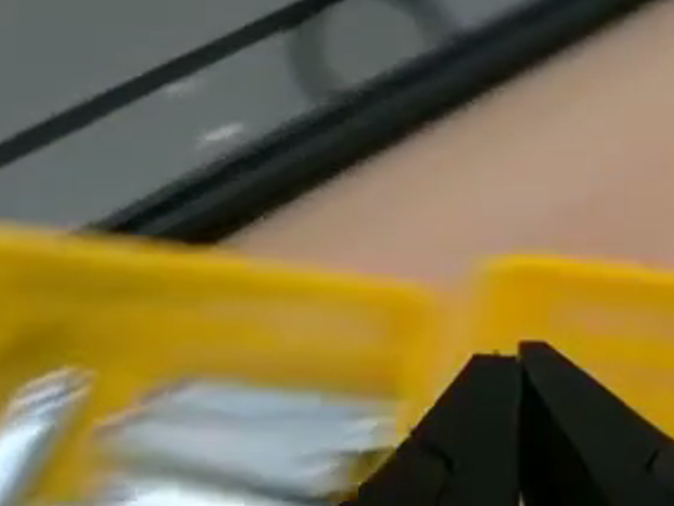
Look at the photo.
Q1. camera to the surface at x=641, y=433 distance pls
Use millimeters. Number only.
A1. 73

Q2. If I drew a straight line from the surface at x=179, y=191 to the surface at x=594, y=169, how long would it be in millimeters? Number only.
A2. 148

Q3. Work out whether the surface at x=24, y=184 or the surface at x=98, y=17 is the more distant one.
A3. surface at x=98, y=17

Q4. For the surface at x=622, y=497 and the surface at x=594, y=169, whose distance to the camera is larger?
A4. surface at x=594, y=169

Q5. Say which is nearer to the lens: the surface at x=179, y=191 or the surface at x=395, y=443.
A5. surface at x=395, y=443

